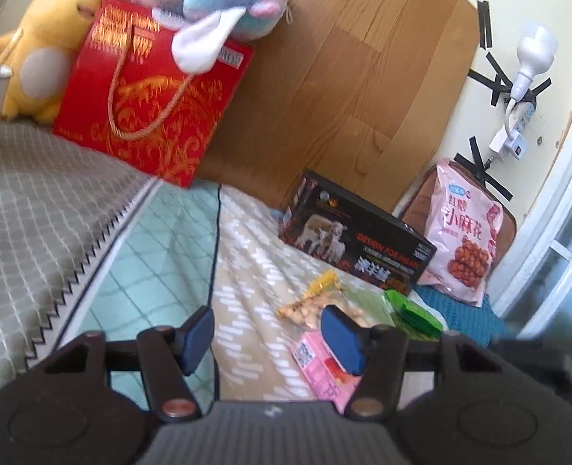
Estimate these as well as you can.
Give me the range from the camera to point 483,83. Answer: Point 483,83 sits about 510 millimetres away.
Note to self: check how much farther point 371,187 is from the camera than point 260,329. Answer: About 346 millimetres.
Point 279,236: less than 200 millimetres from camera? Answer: no
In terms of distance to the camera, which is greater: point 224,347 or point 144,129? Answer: Point 144,129 is the farther one.
